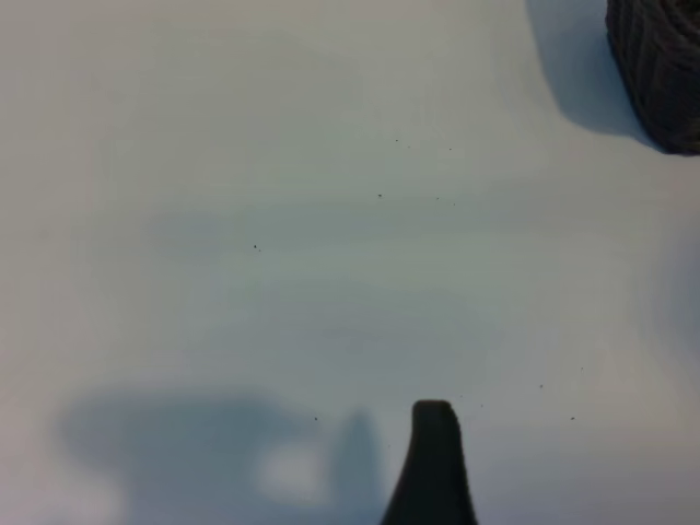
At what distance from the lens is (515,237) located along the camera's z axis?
301 millimetres

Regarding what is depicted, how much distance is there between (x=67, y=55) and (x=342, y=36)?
0.17 m

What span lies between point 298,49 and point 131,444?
24.6 cm

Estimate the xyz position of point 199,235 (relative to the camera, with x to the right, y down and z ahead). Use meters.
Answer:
(-0.085, -0.007, 0.307)

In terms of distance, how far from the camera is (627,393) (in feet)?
0.88

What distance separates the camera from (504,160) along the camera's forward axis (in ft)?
1.06

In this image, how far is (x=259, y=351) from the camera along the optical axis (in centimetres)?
27.9

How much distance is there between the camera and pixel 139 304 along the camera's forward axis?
0.956 ft

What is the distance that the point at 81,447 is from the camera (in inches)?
10.34

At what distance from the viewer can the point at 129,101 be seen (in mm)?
345

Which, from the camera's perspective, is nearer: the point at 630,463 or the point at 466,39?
the point at 630,463

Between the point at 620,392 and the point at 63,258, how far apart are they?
289 mm

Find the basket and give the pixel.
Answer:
(661, 65)

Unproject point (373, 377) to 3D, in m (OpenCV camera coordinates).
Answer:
(0.008, 0.063, 0.272)

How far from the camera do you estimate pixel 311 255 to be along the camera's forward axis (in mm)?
300

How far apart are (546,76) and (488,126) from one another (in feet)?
0.18
